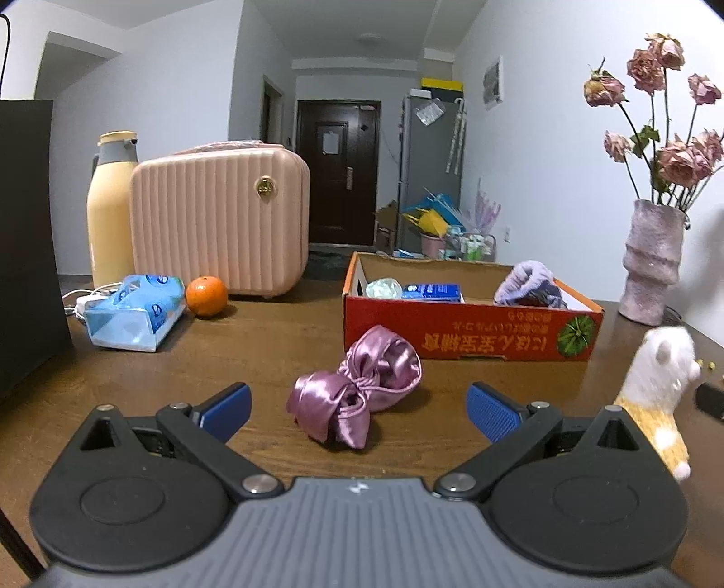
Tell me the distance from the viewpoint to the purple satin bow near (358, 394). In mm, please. 250mm
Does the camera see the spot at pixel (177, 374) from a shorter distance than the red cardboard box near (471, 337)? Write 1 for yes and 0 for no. 1
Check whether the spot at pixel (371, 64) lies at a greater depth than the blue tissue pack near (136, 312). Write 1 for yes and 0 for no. 1
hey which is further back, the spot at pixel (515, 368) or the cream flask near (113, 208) the cream flask near (113, 208)
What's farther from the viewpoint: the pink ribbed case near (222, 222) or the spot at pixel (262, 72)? the spot at pixel (262, 72)
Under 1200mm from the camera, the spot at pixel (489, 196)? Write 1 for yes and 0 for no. 0
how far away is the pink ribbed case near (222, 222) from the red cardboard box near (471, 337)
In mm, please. 386mm
